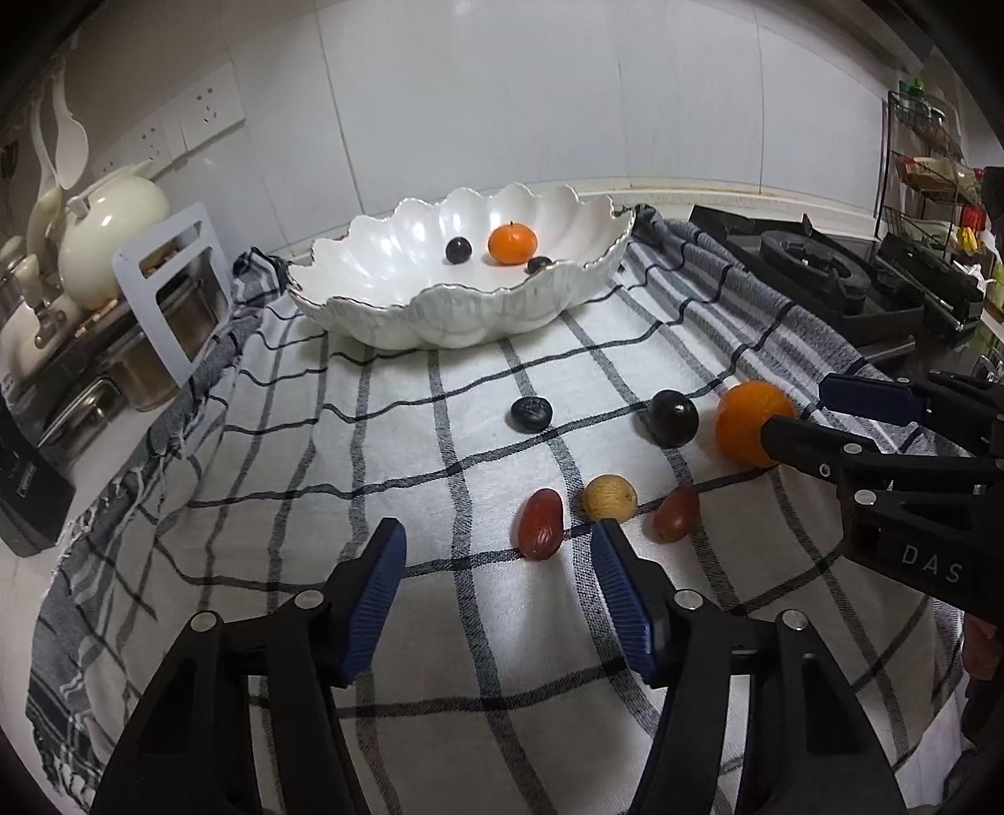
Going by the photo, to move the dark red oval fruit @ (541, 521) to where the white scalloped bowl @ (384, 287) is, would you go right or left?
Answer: left
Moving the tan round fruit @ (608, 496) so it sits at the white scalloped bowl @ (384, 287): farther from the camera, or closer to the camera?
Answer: farther
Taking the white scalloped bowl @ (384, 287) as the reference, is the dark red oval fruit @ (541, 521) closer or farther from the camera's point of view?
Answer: closer
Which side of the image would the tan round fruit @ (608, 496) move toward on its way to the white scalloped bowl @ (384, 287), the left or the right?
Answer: left
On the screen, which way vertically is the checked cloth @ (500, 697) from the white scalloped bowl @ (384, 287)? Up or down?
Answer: down
